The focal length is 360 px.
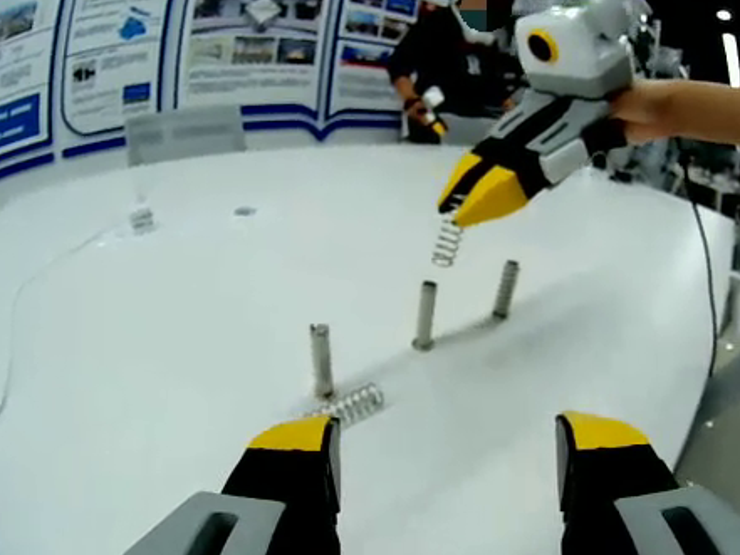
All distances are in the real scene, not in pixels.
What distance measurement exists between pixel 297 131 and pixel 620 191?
75.33 inches

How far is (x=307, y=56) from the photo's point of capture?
1918mm

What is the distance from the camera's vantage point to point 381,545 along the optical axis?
14.1 cm

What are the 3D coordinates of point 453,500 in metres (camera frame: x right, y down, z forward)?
(0.039, 0.124, 0.164)

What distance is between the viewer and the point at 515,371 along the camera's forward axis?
0.255 m

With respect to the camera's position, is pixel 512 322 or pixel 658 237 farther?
pixel 658 237

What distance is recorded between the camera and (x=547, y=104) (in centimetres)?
21.6

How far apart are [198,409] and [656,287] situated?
0.541 m

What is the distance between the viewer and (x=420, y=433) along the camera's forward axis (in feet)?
0.681

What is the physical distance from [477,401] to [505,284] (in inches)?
4.66

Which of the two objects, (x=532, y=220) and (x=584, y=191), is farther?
(x=584, y=191)

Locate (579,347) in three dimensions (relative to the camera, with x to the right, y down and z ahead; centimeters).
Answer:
(18.5, 6.7, 27.5)

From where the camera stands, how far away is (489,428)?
20.8 cm

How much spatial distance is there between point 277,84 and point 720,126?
2.247 m

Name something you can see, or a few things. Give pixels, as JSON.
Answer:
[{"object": "hanging spring", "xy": [445, 240]}, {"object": "white table", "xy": [113, 342]}]

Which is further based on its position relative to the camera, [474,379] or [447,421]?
[474,379]

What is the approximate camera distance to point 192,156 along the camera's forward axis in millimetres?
985

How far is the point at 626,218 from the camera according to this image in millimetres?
662
